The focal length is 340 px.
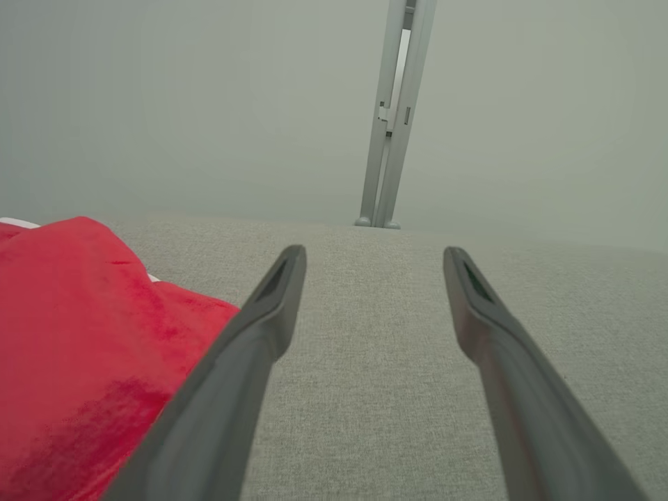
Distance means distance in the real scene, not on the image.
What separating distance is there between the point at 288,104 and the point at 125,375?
0.600 metres

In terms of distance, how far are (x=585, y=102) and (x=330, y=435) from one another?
2.758ft

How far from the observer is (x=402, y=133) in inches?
27.55

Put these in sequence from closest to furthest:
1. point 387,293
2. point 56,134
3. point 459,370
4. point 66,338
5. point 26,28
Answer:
point 66,338
point 459,370
point 387,293
point 26,28
point 56,134

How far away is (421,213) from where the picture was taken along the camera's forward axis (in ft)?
2.601

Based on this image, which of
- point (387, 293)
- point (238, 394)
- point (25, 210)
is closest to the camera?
point (238, 394)

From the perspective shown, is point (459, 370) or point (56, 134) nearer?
point (459, 370)

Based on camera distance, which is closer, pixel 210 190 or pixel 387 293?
pixel 387 293

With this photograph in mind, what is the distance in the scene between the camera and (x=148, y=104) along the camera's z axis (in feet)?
2.173

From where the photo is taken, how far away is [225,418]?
0.061 meters

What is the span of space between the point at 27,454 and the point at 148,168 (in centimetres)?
68.1

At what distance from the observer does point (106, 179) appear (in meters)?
0.731

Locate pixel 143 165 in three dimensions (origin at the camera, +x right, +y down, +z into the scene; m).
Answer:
(-0.389, -0.175, 0.721)

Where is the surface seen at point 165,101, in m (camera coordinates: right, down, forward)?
(-0.321, -0.285, 0.661)

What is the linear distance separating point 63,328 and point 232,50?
0.592 m

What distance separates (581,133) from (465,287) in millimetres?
861

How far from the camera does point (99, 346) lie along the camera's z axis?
19.7 cm

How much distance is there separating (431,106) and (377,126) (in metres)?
0.117

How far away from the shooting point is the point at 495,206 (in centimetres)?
79.0

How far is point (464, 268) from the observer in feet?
0.301

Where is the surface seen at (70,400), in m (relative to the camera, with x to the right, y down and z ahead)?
(-0.124, 0.071, 0.168)

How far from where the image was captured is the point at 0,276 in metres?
0.214

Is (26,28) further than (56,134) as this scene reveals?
No
